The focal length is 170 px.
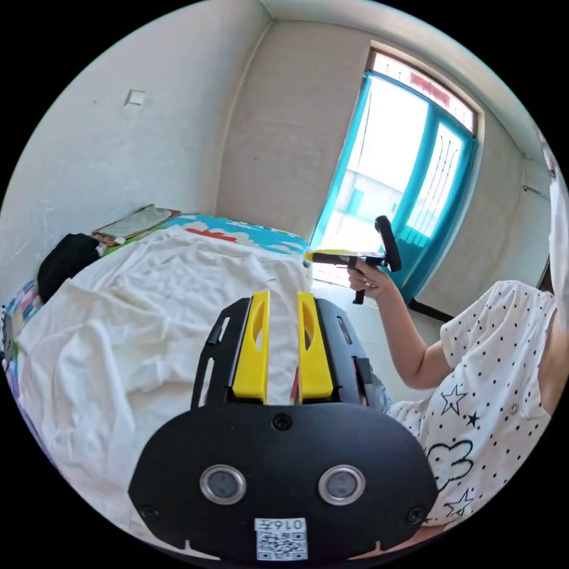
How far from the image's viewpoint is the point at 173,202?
1199mm

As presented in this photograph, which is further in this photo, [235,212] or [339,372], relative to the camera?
[235,212]

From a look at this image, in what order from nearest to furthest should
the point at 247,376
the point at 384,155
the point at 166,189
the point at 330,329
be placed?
the point at 247,376 → the point at 330,329 → the point at 166,189 → the point at 384,155

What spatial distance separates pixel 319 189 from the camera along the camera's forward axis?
5.652ft

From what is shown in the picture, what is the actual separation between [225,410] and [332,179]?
2130 mm

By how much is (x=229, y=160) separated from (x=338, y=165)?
1.291 metres

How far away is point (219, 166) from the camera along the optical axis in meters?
1.563

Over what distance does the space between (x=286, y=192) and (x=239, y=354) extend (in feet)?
6.804

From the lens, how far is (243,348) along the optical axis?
0.255 feet

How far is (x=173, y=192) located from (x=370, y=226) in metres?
2.316

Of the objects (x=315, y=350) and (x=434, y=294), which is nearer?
(x=315, y=350)

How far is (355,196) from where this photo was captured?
71.77 inches

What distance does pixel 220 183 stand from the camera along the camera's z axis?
174.7 centimetres

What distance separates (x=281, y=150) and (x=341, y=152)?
2.225ft

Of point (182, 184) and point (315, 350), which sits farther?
point (182, 184)

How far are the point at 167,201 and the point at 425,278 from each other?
10.837 feet

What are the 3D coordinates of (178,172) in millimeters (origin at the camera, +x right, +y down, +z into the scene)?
(-967, -1036, 1052)

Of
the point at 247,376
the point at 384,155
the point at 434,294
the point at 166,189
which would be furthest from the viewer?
the point at 434,294

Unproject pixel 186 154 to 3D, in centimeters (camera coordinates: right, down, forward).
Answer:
(-90.1, -120.3, 102.3)

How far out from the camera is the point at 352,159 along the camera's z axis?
154.8cm

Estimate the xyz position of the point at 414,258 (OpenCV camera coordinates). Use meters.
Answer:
(1.872, -0.481, 2.045)

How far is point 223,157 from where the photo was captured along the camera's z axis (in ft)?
5.028

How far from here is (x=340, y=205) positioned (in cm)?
192.4
